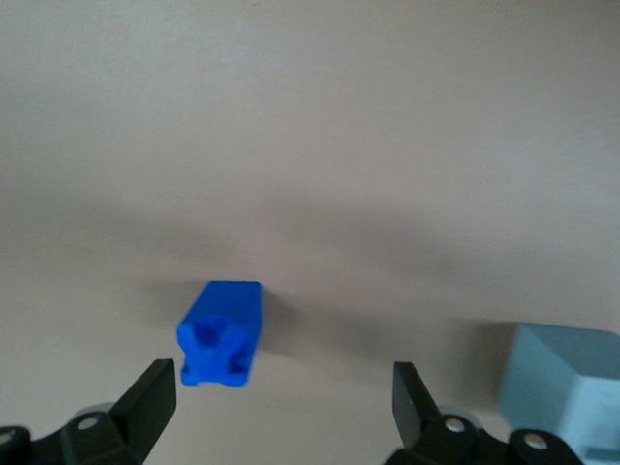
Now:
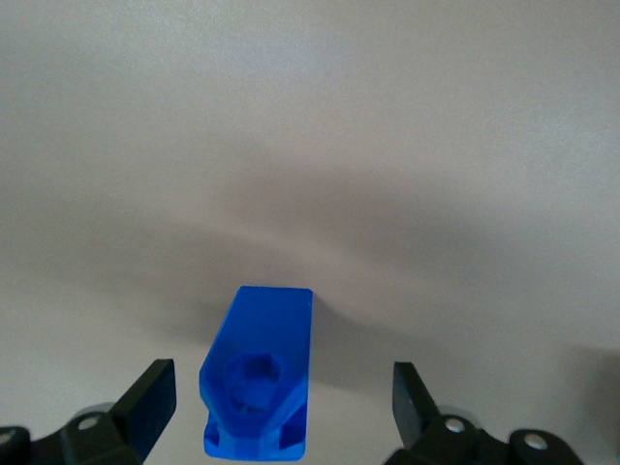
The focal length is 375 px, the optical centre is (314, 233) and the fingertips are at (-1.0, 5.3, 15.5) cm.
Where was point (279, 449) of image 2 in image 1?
[229, 376]
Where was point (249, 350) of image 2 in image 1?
[211, 316]
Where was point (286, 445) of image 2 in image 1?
[234, 372]
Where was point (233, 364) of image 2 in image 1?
[201, 323]
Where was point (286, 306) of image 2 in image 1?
[242, 294]
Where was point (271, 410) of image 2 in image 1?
[224, 348]
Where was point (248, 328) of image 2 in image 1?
[212, 304]
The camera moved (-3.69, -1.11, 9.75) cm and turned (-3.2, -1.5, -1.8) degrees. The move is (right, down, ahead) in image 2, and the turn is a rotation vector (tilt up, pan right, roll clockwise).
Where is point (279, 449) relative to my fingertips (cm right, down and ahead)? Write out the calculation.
In image 1: (229, 376)
Lens distortion: small
Without the rotation = (229, 376) rotated by (3.2, 1.5, 1.8) degrees = (237, 349)
Parallax in y = 349 - 449 = -100 px
Pixels from centre = 349 - 233 = 116 px
Depth = (focal length * move down - pixels from centre * move ahead) / parallax = (375 * (-1.11) - 116 * 9.75) / (-100) = (-416.25 - 1131) / (-100) = -1547.25 / (-100) = 15.5 cm
Right of the camera: about -1.5 cm
Down from the camera: about 9.1 cm
Offset = (right, down, depth) - fingertips = (-1.5, 9.1, 15.5) - (-1.0, 5.3, 15.5) = (-0.5, 3.8, 0.0) cm
Would closing now pinch that exact spot? no
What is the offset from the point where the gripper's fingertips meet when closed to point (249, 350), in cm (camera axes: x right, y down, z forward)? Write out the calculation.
In image 1: (211, 316)
Lens distortion: small
Without the rotation = (211, 316) rotated by (3.2, 1.5, 1.8) degrees = (220, 291)
Parallax in y = 291 - 350 = -59 px
Pixels from centre = 291 - 233 = 58 px
Depth = (focal length * move down - pixels from centre * move ahead) / parallax = (375 * (-1.11) - 58 * 9.75) / (-59) = (-416.25 - 565.5) / (-59) = -981.75 / (-59) = 16.6 cm
Right of the camera = (x - centre x) * depth / focal length = (249 - 314) * 16.6 / 375 = -2.9 cm
Down from the camera = (y - centre y) * depth / focal length = (350 - 233) * 16.6 / 375 = 5.2 cm
Offset = (right, down, depth) - fingertips = (-2.9, 5.2, 16.6) - (-1.0, 5.3, 15.5) = (-1.9, -0.1, 1.1) cm
Would closing now pinch that exact spot? maybe
